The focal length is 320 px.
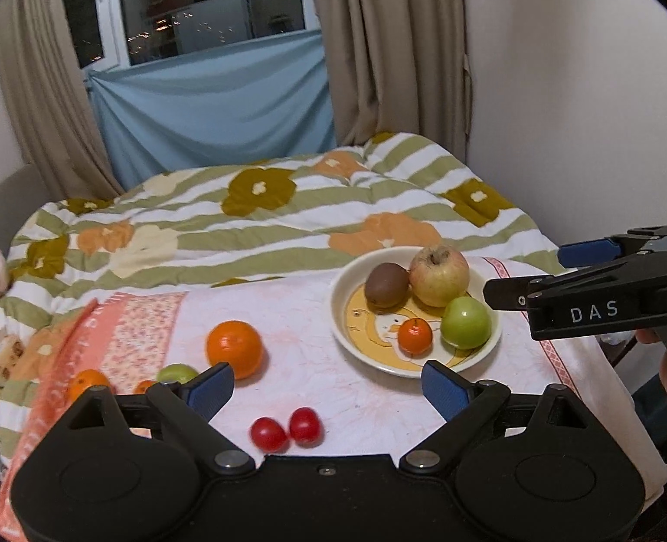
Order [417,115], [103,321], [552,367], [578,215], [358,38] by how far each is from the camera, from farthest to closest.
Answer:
[417,115] > [358,38] > [578,215] > [103,321] > [552,367]

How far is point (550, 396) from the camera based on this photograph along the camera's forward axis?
7.9 centimetres

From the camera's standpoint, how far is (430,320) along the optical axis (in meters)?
0.361

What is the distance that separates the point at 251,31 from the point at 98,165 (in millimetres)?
960

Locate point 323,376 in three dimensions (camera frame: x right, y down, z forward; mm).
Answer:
(-10, 109, 322)

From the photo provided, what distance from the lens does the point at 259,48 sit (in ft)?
3.924

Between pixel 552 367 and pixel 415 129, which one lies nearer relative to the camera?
pixel 552 367

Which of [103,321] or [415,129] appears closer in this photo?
[103,321]

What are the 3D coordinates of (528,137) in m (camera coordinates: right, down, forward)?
(0.717, -0.505, 0.965)

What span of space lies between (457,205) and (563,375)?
71.9cm

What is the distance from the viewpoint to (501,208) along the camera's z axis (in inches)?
32.74

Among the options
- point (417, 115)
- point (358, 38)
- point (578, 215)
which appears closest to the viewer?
point (578, 215)

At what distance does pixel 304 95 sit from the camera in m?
1.378

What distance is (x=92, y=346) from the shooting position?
36.5cm

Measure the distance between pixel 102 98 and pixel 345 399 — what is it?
1.728 m

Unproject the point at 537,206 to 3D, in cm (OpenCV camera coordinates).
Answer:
(75.8, -25.3, 102.1)

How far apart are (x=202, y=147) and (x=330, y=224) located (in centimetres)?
96.4

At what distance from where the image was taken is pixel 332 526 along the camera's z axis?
41mm

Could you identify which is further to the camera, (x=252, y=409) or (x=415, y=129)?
(x=415, y=129)

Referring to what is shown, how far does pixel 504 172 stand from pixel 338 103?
0.758 m

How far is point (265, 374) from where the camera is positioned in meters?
0.330

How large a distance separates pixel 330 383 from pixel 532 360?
231 mm

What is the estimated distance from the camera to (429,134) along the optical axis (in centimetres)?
139.8
